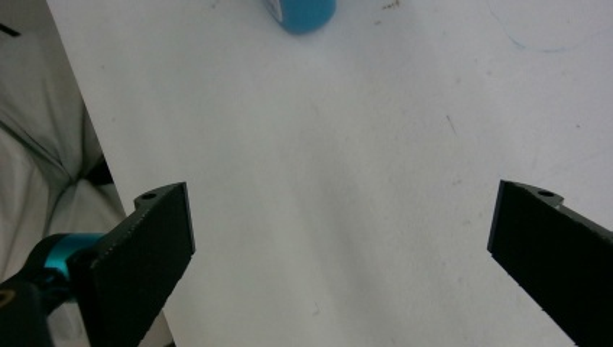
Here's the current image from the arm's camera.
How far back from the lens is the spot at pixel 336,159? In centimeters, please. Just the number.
22.0
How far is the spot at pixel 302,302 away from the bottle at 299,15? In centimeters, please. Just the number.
19.2
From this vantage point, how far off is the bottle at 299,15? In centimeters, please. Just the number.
20.4
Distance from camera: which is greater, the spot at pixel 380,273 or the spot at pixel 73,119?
spot at pixel 73,119
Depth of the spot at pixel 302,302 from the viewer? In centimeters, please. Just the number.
21.4
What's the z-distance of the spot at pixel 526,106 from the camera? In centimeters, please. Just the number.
21.3
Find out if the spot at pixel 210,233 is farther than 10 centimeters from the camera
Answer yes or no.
yes
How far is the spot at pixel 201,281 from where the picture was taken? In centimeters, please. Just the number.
22.1
